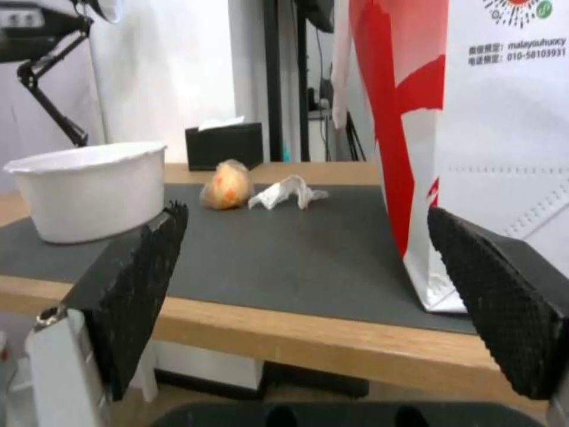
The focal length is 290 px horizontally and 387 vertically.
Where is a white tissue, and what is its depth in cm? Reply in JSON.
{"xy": [279, 191], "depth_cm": 52.5}
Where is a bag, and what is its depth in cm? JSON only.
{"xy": [465, 79], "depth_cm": 21.6}
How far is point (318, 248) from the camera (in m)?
0.38
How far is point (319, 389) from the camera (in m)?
1.19
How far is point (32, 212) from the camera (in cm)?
42.9
